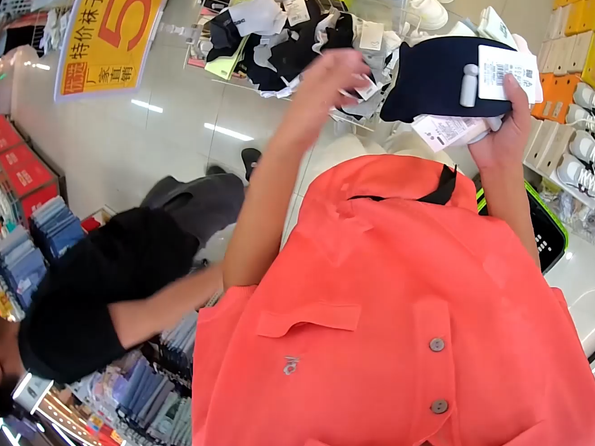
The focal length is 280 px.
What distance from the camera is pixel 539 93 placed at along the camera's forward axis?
197mm

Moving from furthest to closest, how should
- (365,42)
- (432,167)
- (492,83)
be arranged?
(365,42) → (432,167) → (492,83)

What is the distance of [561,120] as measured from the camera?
609 mm

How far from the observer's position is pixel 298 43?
53.3 cm

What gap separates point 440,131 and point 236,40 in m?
0.563

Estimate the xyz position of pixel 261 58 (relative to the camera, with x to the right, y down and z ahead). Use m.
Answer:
(-0.105, -0.398, 0.592)

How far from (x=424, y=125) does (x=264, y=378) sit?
0.289 meters

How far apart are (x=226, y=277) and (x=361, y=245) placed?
187mm

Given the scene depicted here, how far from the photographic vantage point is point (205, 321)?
0.322 metres

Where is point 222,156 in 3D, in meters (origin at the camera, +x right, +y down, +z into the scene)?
(-0.462, -0.389, 1.591)

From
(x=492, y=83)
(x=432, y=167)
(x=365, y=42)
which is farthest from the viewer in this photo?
(x=365, y=42)

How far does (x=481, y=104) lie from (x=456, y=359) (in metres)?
0.240

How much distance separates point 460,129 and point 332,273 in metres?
0.211

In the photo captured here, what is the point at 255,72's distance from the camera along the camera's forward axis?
25.19 inches

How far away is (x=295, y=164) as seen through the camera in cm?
31.2

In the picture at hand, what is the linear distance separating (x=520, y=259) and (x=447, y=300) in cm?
11.9

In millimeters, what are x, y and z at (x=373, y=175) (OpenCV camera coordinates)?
(112, -71, 397)

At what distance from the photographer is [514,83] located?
7.31 inches

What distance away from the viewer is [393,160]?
0.420 metres

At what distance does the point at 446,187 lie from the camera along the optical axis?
1.187 ft

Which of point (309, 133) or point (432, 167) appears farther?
point (432, 167)

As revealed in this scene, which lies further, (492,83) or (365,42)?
(365,42)
